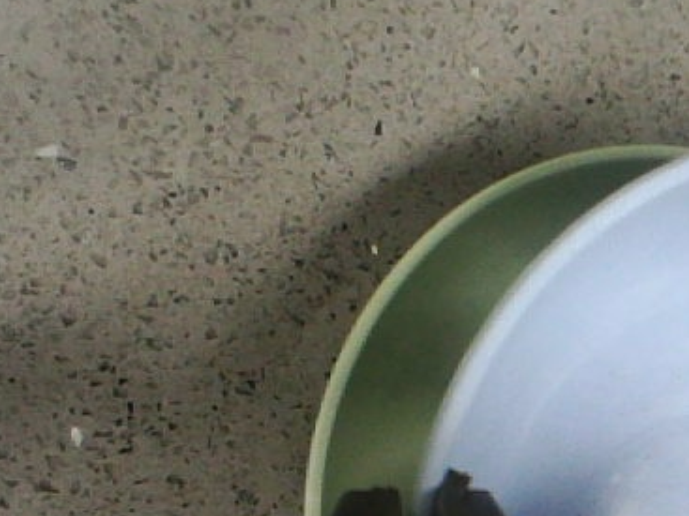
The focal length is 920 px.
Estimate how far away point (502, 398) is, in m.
0.138
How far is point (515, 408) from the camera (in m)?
0.143
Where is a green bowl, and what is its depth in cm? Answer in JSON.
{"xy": [410, 336], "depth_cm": 15.9}
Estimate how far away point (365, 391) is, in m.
0.158
